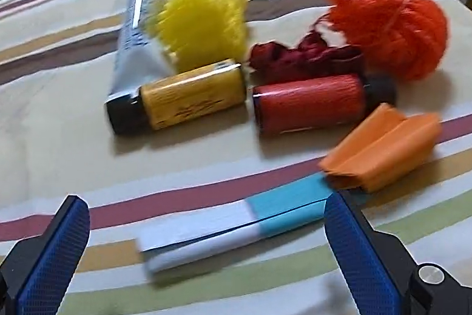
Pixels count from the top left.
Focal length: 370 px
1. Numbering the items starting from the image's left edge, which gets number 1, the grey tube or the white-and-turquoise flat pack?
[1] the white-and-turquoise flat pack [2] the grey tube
[2]
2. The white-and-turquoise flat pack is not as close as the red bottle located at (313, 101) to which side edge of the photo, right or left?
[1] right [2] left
[1]
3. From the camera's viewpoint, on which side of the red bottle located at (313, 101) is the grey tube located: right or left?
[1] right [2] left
[2]
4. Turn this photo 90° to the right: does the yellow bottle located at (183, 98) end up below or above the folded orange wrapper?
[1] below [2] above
[2]
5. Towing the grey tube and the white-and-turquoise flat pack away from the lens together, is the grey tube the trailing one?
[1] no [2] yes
[1]
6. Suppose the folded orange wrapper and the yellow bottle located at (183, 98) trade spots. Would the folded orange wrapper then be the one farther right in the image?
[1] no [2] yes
[1]
